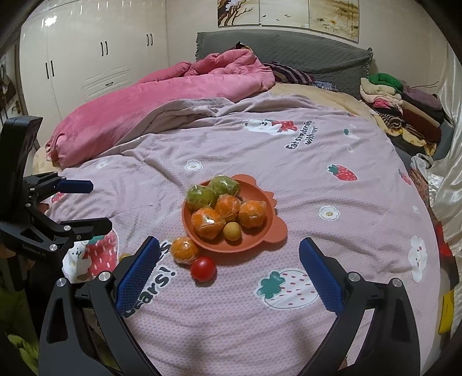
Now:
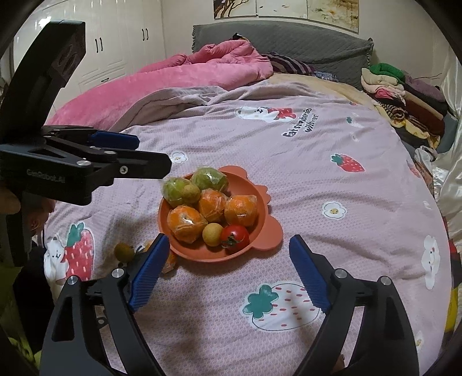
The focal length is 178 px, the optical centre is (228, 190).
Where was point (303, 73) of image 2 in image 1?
[304, 83]
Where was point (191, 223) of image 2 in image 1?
[213, 222]
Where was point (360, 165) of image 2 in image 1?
[354, 174]
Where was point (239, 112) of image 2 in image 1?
[245, 124]
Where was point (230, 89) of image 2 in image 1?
[236, 101]
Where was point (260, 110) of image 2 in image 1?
[265, 123]
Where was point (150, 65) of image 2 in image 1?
[155, 72]
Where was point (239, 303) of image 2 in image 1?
[254, 287]
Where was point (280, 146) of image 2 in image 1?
[283, 157]
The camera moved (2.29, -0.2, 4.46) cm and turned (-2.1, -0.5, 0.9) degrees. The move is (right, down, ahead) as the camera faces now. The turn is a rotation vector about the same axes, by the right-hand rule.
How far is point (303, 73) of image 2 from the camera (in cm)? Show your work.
Match in image 1: (304, 83)
Lens distortion: too large to triangulate
Depth by eye ~ 122.2 cm
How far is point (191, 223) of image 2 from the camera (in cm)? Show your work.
Match in image 1: (213, 222)
Lens distortion: small
With the camera's turn undone = (213, 222) rotated by (2.1, 0.5, -0.9) degrees = (215, 216)
Parallax in x = 215 - 191 = 24 px
Pixels from centre = 215 - 228 = -13 px
Depth = (focal length * move right - pixels from centre * move ahead) / parallax = (178 * 2.29 - (-13) * 4.46) / 24 = (407.62 - (-57.98)) / 24 = 465.6 / 24 = 19.4 cm
